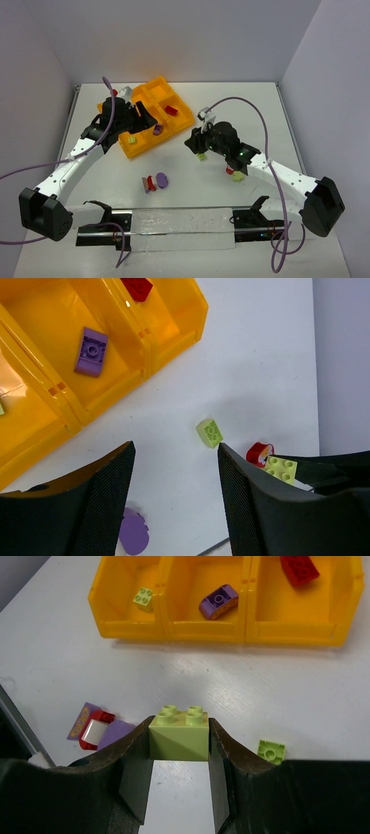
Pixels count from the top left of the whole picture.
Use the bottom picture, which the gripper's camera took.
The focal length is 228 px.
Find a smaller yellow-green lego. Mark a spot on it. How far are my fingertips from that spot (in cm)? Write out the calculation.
Where the fingertips would meet: at (181, 722), depth ≈ 14.9 cm
Smaller yellow-green lego: at (271, 751), depth ≈ 27.5 cm
Forward = object depth - fingertip depth = 27.5 - 14.9 = 12.6 cm
Right of the fingertips ≈ 10.5 cm
Down from the fingertips ≈ 5.1 cm
Distance = √(forward² + right² + down²) = √(12.6² + 10.5² + 5.1²) = 17.2 cm
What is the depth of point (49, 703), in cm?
41.5
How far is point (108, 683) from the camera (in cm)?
39.1
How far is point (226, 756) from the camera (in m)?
0.08
